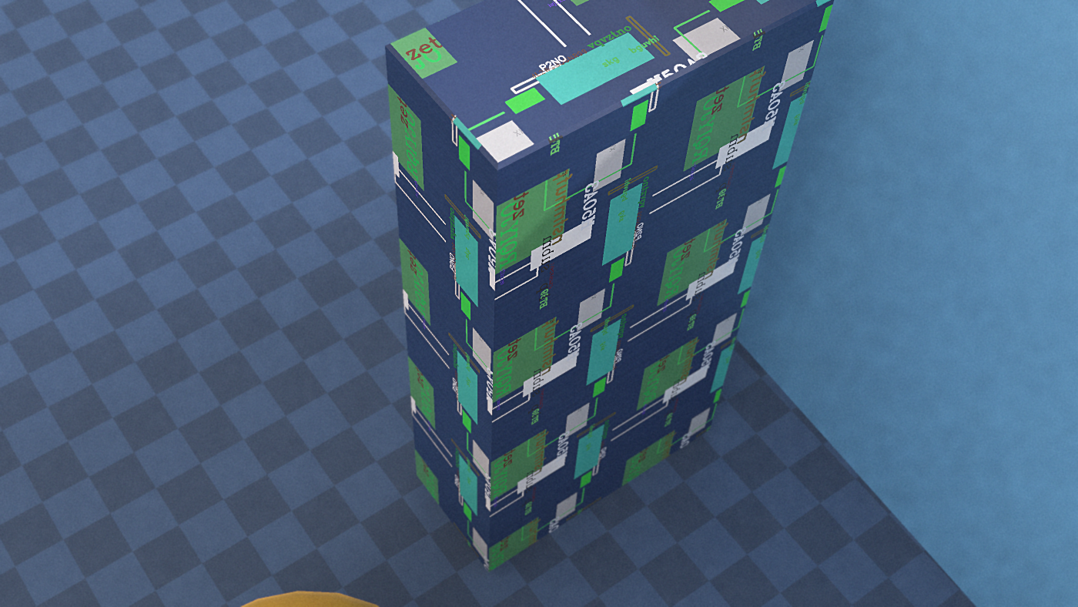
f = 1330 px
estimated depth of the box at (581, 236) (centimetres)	28.2
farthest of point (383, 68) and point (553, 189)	point (383, 68)
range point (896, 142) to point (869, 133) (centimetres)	0.9
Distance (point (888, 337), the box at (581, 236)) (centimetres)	12.5
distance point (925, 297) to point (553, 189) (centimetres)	13.0
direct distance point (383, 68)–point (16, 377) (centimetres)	17.7
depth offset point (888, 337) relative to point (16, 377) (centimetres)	-5.6
